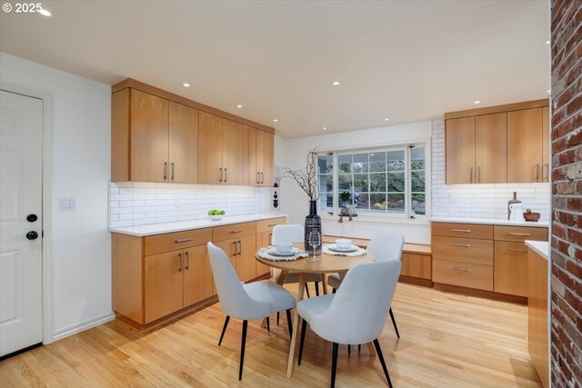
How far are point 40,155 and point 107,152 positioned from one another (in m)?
0.53

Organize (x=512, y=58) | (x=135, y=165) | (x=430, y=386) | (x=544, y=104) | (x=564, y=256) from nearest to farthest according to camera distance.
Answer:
1. (x=564, y=256)
2. (x=430, y=386)
3. (x=512, y=58)
4. (x=135, y=165)
5. (x=544, y=104)

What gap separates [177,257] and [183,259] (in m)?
0.07

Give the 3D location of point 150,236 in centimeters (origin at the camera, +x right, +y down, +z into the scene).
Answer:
(-130, 40, 255)

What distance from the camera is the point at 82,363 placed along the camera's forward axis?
2.08m

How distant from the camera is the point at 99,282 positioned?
8.89 feet

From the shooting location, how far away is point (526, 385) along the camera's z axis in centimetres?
183

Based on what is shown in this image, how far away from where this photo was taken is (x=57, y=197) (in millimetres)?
2432

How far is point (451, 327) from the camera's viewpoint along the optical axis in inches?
103

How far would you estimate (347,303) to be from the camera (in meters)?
1.60

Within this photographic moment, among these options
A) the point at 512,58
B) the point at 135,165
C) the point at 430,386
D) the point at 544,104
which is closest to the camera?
the point at 430,386

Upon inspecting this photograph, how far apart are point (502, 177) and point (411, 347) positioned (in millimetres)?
2553

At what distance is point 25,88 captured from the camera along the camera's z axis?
88.6 inches

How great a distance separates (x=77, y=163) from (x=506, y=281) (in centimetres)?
473

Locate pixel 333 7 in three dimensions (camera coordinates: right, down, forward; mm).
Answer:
(251, -1107, 1634)

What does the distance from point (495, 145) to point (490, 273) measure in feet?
5.27

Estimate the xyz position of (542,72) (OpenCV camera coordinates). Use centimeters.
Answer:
(226, -110, 247)

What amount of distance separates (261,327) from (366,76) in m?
2.57

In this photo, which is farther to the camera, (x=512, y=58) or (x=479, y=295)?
(x=479, y=295)

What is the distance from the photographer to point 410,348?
226 cm

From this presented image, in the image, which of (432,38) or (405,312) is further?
(405,312)

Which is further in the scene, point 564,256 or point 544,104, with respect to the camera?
point 544,104

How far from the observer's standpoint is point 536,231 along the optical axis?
10.1ft
